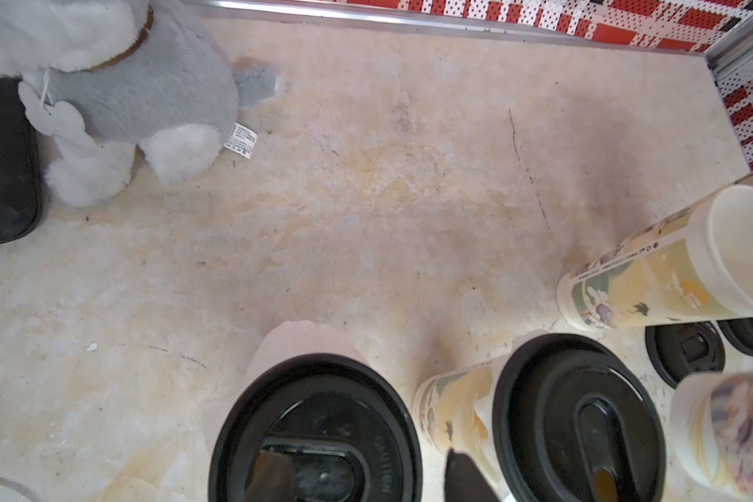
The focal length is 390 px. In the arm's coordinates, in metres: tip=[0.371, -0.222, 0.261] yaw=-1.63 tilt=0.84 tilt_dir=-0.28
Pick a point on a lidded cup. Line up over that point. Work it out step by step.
Lidded cup: at (346, 393)
Where the gripper would land: (329, 448)
Gap right in the picture ≈ 0.007 m
Gap up in the picture ≈ 0.019 m
Picture right, in the arm's axes = (cos(yaw), sin(yaw)) = (cos(-1.63), sin(-1.63)) = (-0.059, -0.998)
Picture up, in the arm's axes = (-sin(yaw), cos(yaw)) = (0.998, -0.059)
Move = gap right · picture right + gap up · picture up = 0.007 · (-0.059, -0.998) + 0.019 · (0.998, -0.059) = (0.019, -0.008) m
Target = tip + move = (0.371, -0.222) + (0.019, -0.008) = (0.390, -0.230) m
Distance to move = √(0.019² + (-0.008)²) = 0.021 m
Already lined up (within 0.02 m)? 0.021 ≥ 0.02, so no
